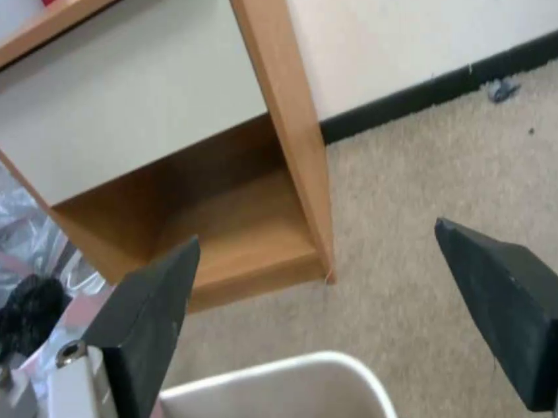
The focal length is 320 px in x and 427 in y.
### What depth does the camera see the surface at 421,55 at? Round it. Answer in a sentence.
The range from the camera to the surface at 421,55 is 69 cm.

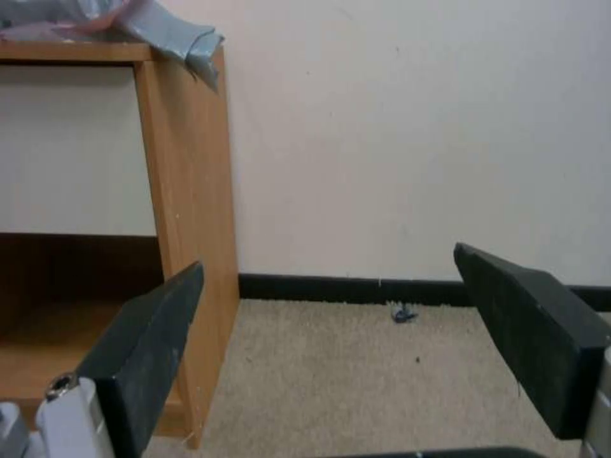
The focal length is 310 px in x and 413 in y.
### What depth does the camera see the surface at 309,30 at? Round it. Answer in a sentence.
The range from the camera to the surface at 309,30 is 60 cm.

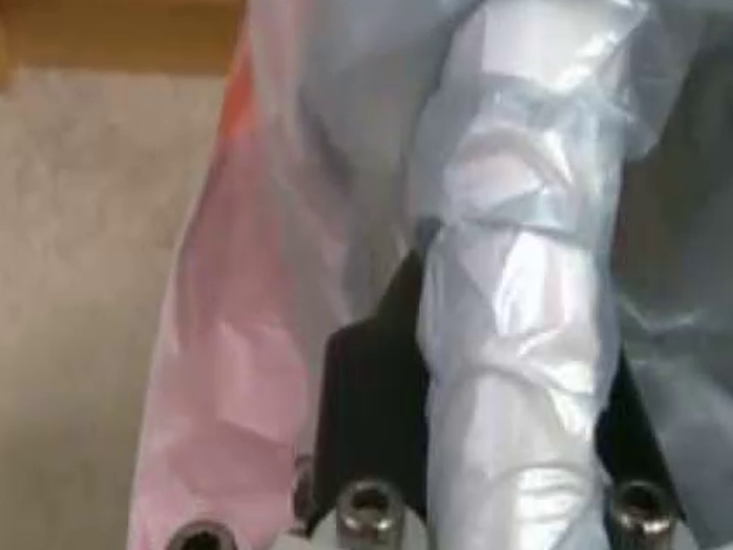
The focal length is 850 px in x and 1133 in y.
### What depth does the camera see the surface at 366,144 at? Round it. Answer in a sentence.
The range from the camera to the surface at 366,144 is 14 cm.

